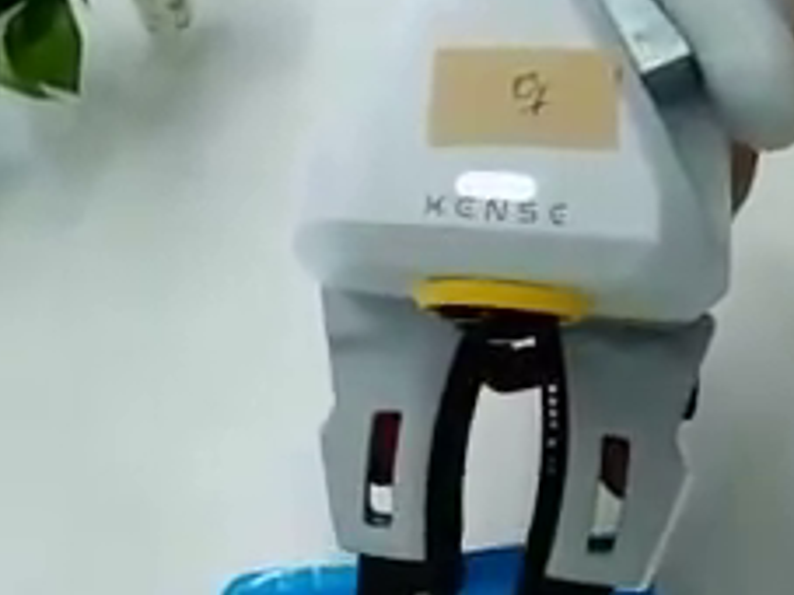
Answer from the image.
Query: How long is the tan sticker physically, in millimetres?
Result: 25 millimetres
